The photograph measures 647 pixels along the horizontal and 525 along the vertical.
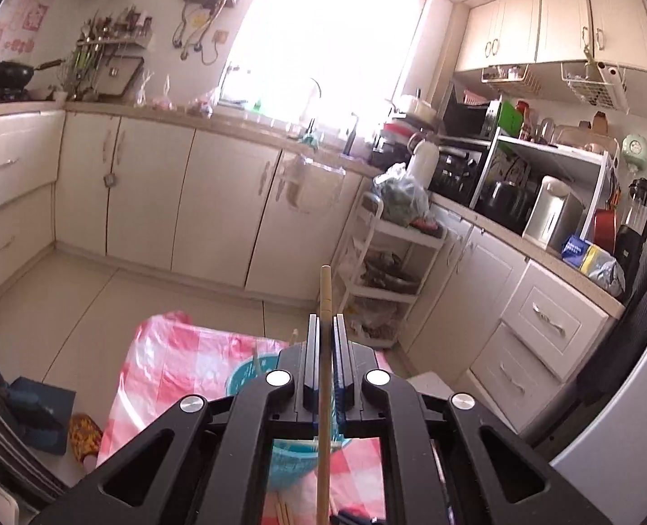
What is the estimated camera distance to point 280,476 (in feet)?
0.707

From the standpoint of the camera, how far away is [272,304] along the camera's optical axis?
4.499 ft

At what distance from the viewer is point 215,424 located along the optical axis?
0.066 metres

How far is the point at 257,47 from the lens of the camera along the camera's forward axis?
126.1cm

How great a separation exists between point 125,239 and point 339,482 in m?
1.276

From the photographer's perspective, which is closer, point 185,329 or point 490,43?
point 185,329

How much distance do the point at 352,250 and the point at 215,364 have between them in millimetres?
827

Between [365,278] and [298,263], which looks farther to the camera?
[298,263]

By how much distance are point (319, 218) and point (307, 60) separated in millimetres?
1054

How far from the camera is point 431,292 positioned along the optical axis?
1.150 m

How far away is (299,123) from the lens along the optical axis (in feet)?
5.001

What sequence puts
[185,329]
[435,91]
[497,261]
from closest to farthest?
[185,329] < [497,261] < [435,91]

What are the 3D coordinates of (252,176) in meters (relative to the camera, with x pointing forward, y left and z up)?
(1.068, 0.290, 0.348)

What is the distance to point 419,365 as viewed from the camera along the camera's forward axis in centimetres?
112.7

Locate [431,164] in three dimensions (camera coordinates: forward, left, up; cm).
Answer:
(124.6, -53.7, 48.3)

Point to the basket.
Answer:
(251,373)

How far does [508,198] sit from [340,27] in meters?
1.443

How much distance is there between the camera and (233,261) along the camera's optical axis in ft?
3.986
